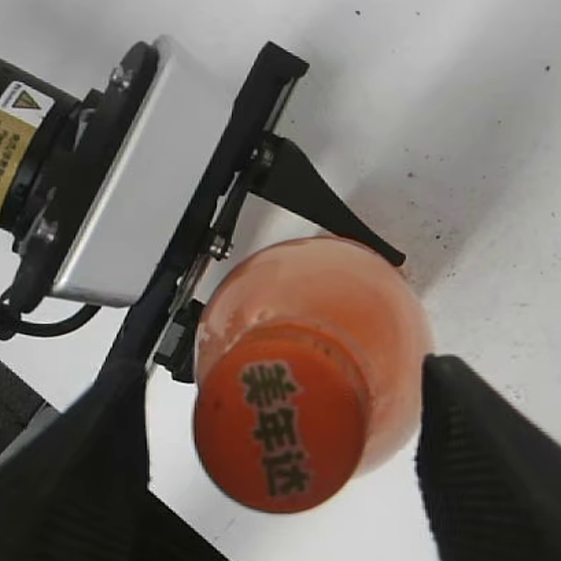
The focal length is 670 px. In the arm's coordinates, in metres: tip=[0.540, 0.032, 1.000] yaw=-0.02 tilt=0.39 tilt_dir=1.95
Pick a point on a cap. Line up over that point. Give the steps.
Cap: at (281, 421)
Going straight down, the gripper lands at: (284, 412)
Gap right in the image ≈ 0.001 m
Gap up in the image ≈ 0.002 m
Image right, in the arm's axes = (cos(yaw), sin(yaw)) = (cos(-0.02), sin(-0.02)) = (1.000, -0.020)
Image up, in the arm's axes = (-sin(yaw), cos(yaw)) = (0.020, 1.000)
Move = gap right · image right + gap up · image up = 0.001 · (1.000, -0.020) + 0.002 · (0.020, 1.000) = (0.001, 0.002) m
Goal = tip + move = (0.540, 0.032) + (0.001, 0.002) = (0.541, 0.034) m
Distance to move = √(0.001² + 0.002²) = 0.002 m
Lined up before the move (within 0.02 m)? 0.002 < 0.02, so yes
